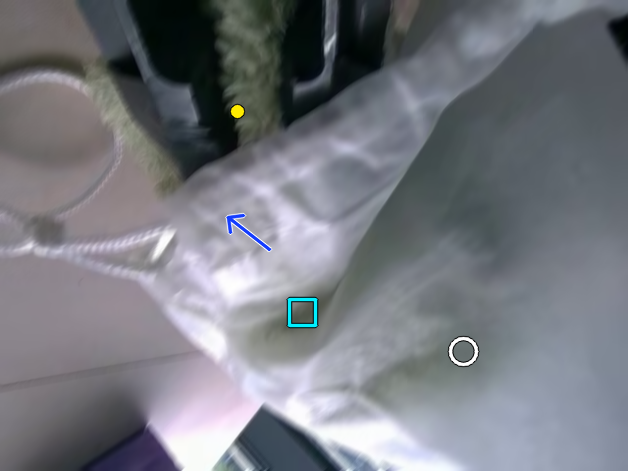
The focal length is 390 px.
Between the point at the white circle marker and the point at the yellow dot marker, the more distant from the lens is the point at the white circle marker.
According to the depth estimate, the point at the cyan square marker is 3 inches from the camera.
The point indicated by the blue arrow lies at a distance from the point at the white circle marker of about 3 inches.
